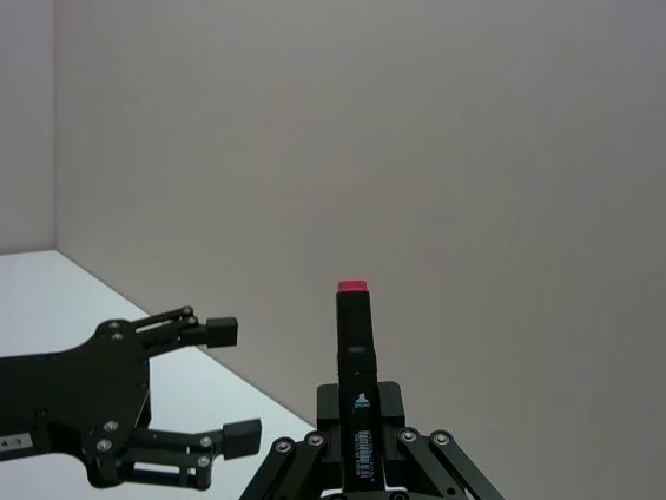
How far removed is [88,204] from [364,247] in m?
0.542

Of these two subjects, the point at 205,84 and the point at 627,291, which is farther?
the point at 205,84

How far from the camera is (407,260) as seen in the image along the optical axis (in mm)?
402

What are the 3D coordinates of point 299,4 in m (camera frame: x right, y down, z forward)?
(-0.030, -0.229, 0.435)

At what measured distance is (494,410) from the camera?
0.371m

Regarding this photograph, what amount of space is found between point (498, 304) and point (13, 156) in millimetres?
789

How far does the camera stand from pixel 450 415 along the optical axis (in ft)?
1.301

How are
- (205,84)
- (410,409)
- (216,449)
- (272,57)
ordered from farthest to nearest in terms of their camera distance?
(205,84) → (272,57) → (410,409) → (216,449)

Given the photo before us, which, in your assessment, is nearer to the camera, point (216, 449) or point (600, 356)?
point (216, 449)

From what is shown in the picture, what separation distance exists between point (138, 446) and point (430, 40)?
336 millimetres

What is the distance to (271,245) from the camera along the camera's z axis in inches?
19.85

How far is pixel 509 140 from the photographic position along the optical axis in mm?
334

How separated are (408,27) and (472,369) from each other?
0.925ft

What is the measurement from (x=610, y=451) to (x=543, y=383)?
0.061 metres

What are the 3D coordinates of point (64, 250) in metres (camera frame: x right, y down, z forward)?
(-0.483, 0.001, 0.843)

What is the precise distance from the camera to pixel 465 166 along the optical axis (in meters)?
0.358

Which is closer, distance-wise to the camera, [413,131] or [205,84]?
[413,131]

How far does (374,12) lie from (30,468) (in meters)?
0.483

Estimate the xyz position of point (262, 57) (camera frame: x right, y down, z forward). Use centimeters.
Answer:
(-7.1, -19.5, 47.3)

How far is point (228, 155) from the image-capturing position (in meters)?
0.527

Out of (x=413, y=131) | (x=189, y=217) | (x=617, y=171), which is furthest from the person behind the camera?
(x=189, y=217)

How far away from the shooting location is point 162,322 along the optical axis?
0.293 meters

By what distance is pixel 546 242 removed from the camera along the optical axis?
1.076ft
